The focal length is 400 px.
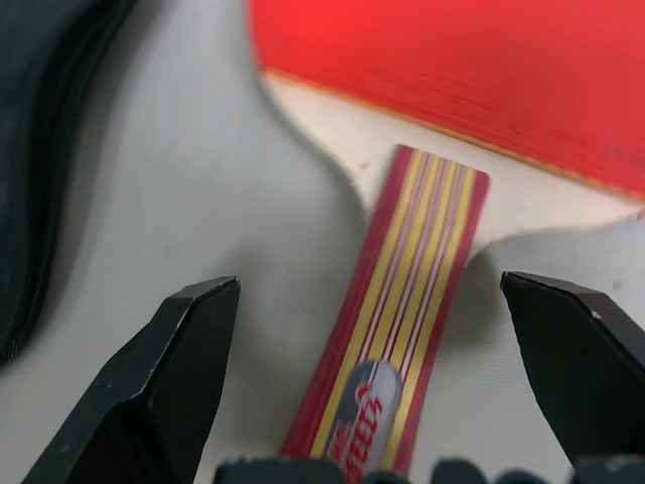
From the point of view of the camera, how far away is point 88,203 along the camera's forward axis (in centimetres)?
11.8

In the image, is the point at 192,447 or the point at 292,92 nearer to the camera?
the point at 192,447

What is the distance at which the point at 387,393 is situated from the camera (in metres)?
0.092

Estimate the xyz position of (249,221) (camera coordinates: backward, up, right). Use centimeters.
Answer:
(-11.6, 0.6, -2.0)

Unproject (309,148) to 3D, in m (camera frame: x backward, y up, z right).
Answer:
(-0.120, 0.028, -0.002)

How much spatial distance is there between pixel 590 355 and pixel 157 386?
74 mm

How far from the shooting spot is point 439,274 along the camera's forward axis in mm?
101

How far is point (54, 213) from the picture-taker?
0.116 meters

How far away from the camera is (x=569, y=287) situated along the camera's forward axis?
3.18 inches

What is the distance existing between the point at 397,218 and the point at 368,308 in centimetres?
2.5

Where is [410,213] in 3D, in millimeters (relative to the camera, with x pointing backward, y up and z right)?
(-105, 8, 25)

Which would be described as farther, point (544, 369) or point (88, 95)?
point (88, 95)

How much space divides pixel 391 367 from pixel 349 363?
0.010m

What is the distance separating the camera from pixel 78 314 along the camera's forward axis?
0.113 m

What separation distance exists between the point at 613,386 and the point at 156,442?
75mm

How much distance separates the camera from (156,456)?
6.2 centimetres

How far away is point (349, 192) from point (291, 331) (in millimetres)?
43

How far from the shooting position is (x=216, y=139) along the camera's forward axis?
0.122m

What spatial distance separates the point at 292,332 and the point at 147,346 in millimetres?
45

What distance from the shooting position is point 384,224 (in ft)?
0.344

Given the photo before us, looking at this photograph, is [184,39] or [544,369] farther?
[184,39]
